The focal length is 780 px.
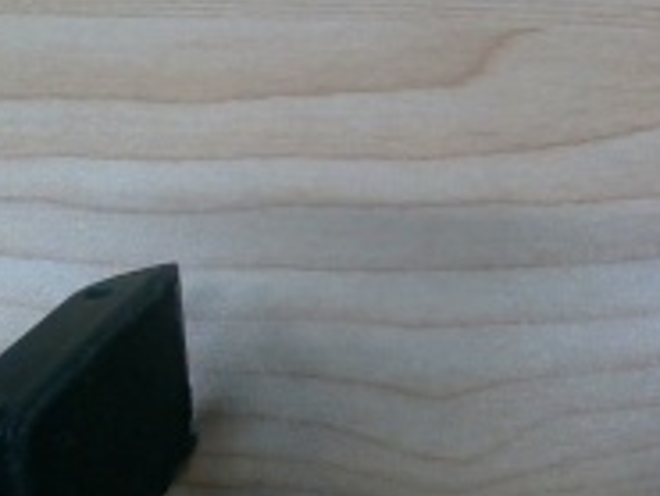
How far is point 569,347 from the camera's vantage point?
0.10 metres

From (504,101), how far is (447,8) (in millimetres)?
23

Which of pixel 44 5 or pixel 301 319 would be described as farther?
pixel 44 5

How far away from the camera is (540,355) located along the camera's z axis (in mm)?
104

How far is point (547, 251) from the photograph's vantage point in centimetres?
11.1

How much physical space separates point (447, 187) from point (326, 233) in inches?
0.79

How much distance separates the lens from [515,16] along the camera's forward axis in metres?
0.14

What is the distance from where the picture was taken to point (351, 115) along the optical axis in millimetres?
127

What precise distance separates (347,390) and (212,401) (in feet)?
0.06

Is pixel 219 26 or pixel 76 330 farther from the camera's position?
pixel 219 26

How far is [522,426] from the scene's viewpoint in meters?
0.10

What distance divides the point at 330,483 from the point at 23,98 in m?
0.08

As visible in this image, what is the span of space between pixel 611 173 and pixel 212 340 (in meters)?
0.07

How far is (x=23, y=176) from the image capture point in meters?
0.13

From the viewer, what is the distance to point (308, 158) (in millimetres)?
124

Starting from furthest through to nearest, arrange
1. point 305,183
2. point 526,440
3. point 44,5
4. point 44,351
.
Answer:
point 44,5 > point 305,183 > point 526,440 > point 44,351

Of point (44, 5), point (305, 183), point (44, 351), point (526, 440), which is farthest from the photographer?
point (44, 5)

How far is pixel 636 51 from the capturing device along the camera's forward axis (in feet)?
0.42

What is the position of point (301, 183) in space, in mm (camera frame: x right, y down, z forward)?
(-4, -10, 122)

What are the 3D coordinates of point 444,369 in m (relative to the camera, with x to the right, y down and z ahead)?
(0.016, 0.017, 0.104)

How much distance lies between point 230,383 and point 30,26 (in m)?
0.08

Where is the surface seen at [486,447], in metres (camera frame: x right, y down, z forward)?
(0.020, 0.026, 0.098)
